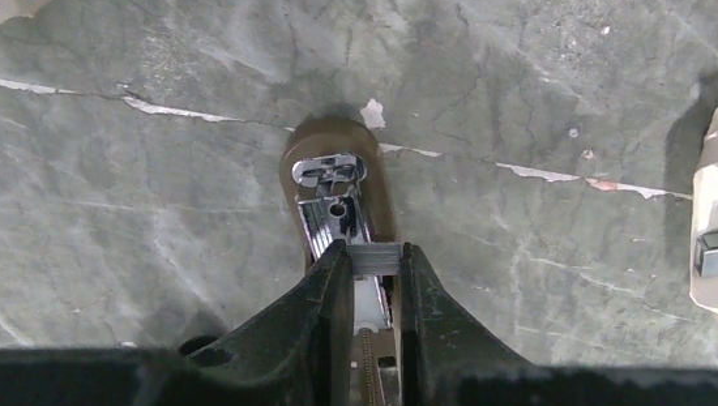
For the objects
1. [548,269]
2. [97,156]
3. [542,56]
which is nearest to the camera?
[542,56]

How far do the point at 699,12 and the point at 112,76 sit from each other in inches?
5.61

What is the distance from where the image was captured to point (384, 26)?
0.13 metres

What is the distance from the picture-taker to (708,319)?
19.5 centimetres

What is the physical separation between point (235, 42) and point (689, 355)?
199 millimetres

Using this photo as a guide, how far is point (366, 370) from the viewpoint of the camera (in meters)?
0.17

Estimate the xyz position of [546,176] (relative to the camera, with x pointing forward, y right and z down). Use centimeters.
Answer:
(15.7, 5.4, -0.7)

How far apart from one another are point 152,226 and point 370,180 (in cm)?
7.0

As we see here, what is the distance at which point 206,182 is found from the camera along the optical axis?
162 mm

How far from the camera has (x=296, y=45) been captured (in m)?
0.14

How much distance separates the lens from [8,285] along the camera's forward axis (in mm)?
190

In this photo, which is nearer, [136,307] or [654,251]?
[654,251]

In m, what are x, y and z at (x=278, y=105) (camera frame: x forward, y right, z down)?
(0.146, -0.020, -0.025)

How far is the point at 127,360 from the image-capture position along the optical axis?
0.04m

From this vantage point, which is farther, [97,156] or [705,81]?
[97,156]

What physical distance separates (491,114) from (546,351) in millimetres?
107

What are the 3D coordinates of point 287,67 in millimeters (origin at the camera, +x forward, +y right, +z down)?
(139, -17, -33)

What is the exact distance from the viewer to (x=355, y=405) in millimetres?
162

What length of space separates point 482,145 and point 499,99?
14mm

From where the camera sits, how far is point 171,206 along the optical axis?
0.17 m

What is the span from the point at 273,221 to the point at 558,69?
9.1cm

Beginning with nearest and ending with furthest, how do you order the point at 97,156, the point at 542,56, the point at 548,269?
the point at 542,56 < the point at 97,156 < the point at 548,269

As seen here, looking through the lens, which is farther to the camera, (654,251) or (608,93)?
(654,251)
